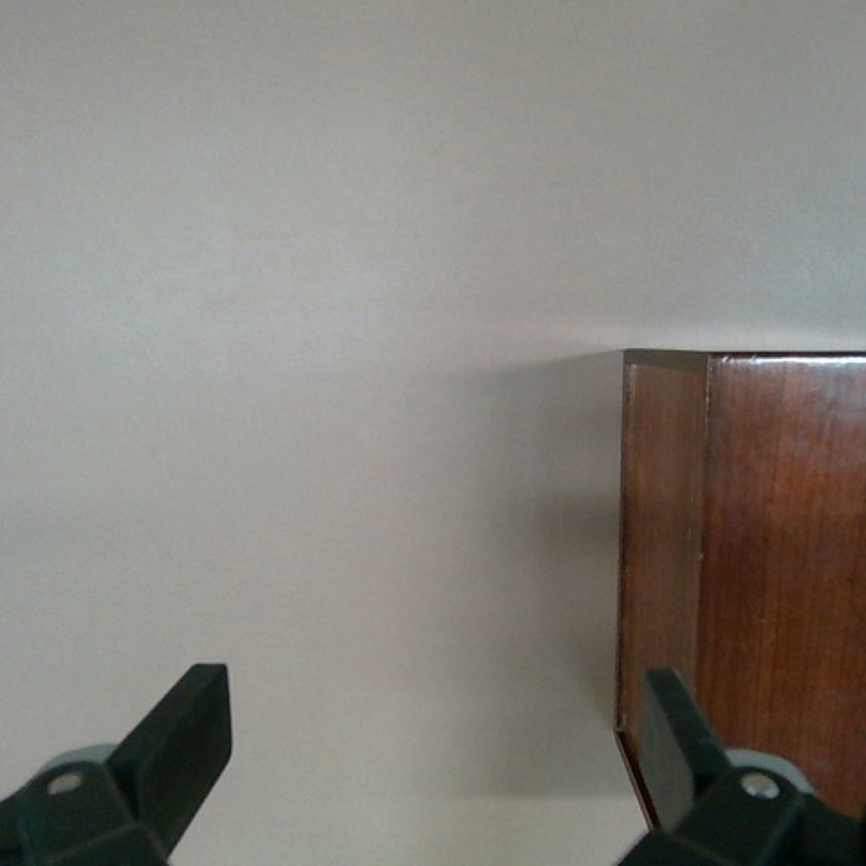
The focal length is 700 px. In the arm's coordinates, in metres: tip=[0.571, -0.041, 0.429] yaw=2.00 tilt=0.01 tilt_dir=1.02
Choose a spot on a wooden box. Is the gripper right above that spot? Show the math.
Wooden box: pixel (836, 518)
Spot straight below the gripper: (463, 463)
Gap right in the image ≈ 0.212 m
Gap up in the image ≈ -0.007 m
Image right, in the arm's axes = (cos(yaw), sin(yaw)) = (cos(2.00), sin(2.00)) = (-0.416, 0.909)
Image up, in the arm's axes = (-sin(yaw), cos(yaw)) = (-0.909, -0.416)
Move = gap right × image right + gap up × image up = 0.212 × (-0.416, 0.909) + (-0.007) × (-0.909, -0.416) = (-0.082, 0.196) m
New position = tip + move = (0.571, -0.041) + (-0.082, 0.196) = (0.489, 0.155) m
Length of the move = √((-0.082)² + 0.196²) = 0.212 m
Lined up (within 0.02 m)? 0.212 ≥ 0.02, so no
